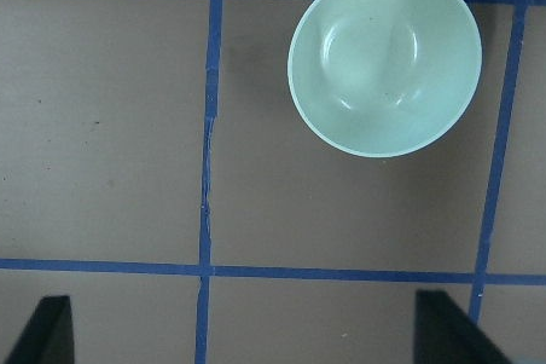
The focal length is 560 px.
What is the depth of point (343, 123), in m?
0.428
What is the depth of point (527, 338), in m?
0.499
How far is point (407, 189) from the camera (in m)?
0.470
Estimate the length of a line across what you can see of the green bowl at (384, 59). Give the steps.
True size ~ 13.4 cm
Opposite edges: (296, 106), (473, 17)
Size in pixels = sqrt((473 - 296)**2 + (106 - 17)**2) = 198 px
